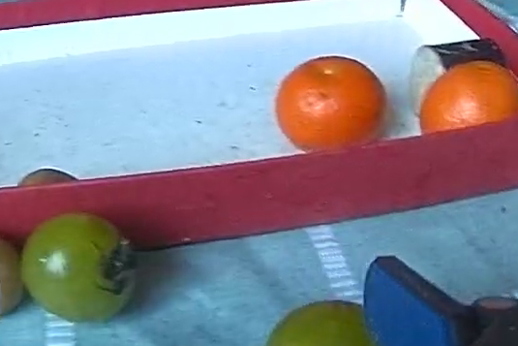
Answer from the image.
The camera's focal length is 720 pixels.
The red box at (141, 91) is the target; the vertical direction the green tomato at (76, 262) needs to travel in the image is up.
the red box at (141, 91) is the destination; in depth from the camera, the green tomato at (76, 262) goes farther
For it to be horizontally centred in the picture, the green tomato at (76, 262) would have to travel to the right.
